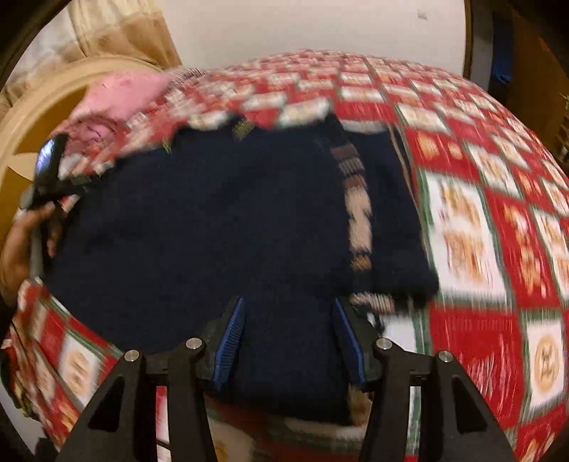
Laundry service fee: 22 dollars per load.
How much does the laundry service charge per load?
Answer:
The laundry service charges 22 dollars per load.
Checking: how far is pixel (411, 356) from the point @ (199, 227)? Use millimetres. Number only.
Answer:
173
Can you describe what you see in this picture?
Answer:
A dark navy garment or piece of cloth is spread over a red, white and green patterned cover, with black gripper fingers in front and a person's hand holding a dark device at the left.
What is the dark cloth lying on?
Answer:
A red, white and green patterned cover
